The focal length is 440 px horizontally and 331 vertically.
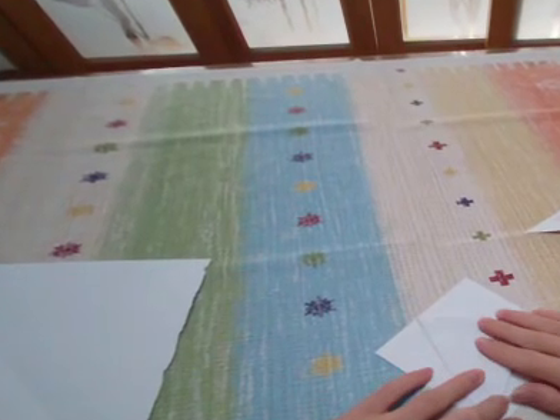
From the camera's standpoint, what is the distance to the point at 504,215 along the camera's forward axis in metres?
0.38

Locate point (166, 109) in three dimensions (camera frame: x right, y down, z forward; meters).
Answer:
(-0.114, -0.152, 0.650)

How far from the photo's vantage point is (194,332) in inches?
14.34

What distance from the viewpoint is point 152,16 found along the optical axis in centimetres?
209.6

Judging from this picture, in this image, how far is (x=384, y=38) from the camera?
2.00 meters

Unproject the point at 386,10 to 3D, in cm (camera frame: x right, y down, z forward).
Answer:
(43.9, -106.9, 193.7)

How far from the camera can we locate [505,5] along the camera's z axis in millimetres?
1782

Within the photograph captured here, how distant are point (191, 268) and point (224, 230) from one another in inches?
2.14

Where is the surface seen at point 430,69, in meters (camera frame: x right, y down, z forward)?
(0.209, -0.268, 0.642)

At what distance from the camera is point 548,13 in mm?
1783

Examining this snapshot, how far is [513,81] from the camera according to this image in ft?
1.88

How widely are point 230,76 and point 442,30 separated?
1.62 m

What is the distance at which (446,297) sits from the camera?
321 millimetres

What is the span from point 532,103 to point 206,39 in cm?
182.3

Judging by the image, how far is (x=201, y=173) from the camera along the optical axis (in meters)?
0.53
